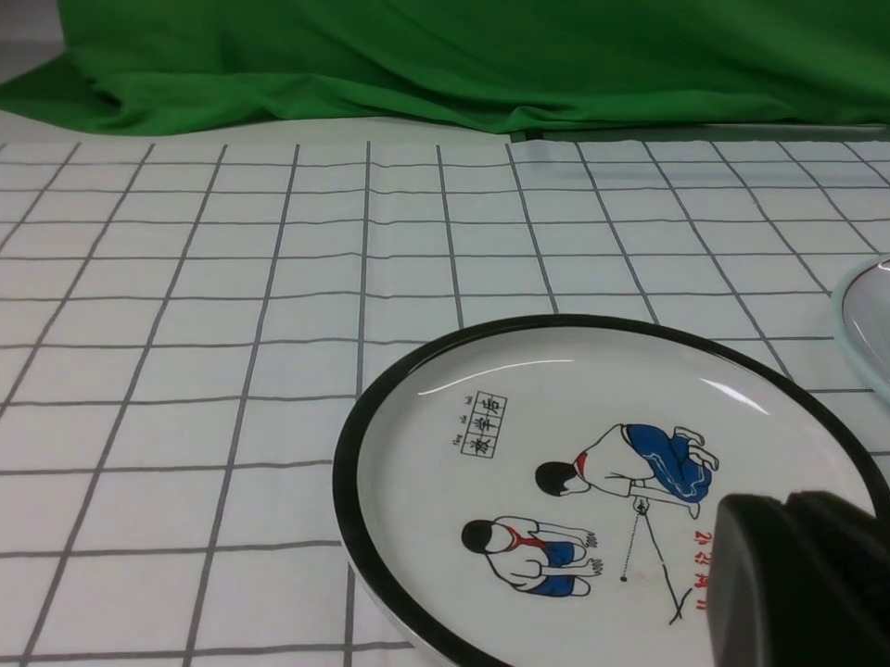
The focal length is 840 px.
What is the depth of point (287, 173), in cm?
52.5
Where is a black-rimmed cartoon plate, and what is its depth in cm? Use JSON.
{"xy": [553, 438], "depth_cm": 32.3}
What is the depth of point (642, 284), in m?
0.432
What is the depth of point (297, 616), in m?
0.261
